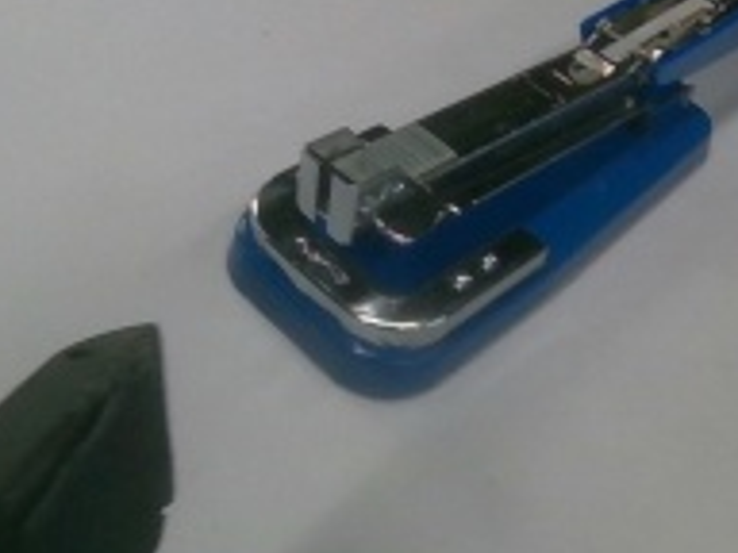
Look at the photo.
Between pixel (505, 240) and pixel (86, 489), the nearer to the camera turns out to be pixel (86, 489).
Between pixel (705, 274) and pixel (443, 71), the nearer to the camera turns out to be pixel (705, 274).
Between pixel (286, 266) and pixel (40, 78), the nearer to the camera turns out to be pixel (286, 266).
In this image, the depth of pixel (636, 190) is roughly 20.7cm.
